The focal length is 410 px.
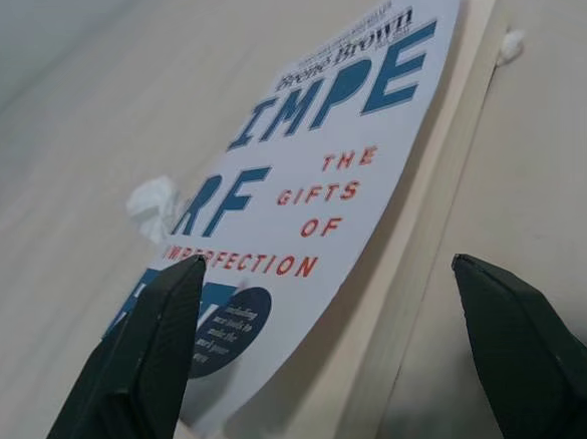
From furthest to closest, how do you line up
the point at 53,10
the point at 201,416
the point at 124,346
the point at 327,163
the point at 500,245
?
the point at 53,10
the point at 327,163
the point at 500,245
the point at 201,416
the point at 124,346

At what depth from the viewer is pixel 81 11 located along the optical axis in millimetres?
840

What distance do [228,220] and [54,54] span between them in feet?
3.12

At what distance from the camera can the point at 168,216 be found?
0.22 metres

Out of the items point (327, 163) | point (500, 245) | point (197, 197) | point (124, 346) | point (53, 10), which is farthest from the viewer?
point (53, 10)

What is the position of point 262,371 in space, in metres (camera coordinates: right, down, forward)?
(-0.007, 0.035, 0.096)

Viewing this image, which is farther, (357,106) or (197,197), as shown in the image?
(197,197)

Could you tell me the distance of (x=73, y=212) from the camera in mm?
349

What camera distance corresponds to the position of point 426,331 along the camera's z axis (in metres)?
0.12

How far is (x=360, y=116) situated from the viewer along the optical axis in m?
0.15

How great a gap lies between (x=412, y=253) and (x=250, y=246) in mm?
56

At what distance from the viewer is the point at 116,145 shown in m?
0.39

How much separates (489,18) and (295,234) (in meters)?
0.11

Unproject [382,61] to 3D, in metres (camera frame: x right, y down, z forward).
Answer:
(0.037, -0.065, 0.169)

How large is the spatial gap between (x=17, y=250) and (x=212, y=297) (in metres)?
0.33

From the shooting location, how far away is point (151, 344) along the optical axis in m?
0.07

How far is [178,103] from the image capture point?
1.194ft

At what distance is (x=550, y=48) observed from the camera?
154 millimetres

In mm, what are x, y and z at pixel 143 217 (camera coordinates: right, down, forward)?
(-84, -1, 229)

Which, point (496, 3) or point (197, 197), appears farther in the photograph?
point (197, 197)

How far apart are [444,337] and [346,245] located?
0.127 ft

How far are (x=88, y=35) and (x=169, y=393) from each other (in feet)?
3.27

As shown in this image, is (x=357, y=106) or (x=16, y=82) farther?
(x=16, y=82)
